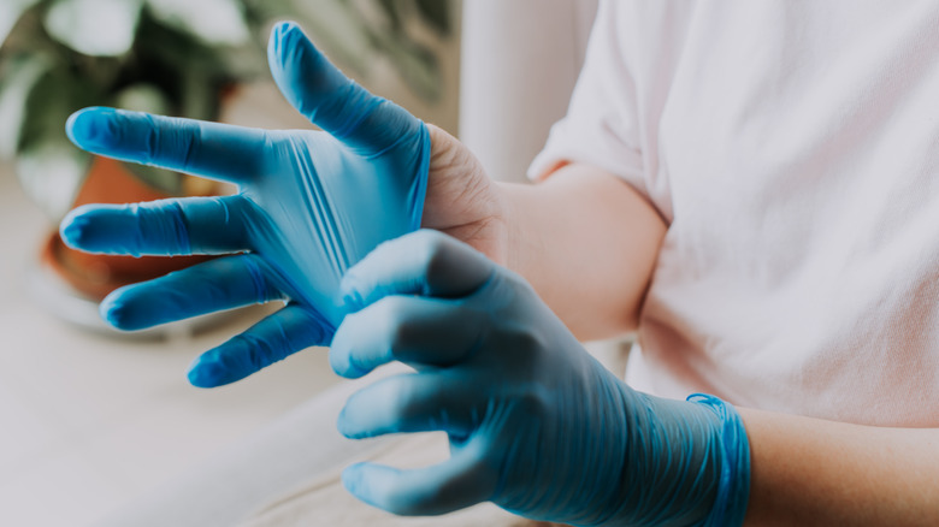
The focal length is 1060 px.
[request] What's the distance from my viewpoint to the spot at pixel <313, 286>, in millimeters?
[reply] 429 millimeters
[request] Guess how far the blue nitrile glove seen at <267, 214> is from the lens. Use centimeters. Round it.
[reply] 42 centimeters
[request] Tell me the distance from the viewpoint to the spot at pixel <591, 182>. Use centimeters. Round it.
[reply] 54 centimeters
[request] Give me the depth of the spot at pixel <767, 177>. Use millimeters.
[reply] 463 millimeters
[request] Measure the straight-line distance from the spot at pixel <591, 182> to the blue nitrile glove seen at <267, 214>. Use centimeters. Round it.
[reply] 19 centimeters
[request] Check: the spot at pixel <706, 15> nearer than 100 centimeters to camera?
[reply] Yes
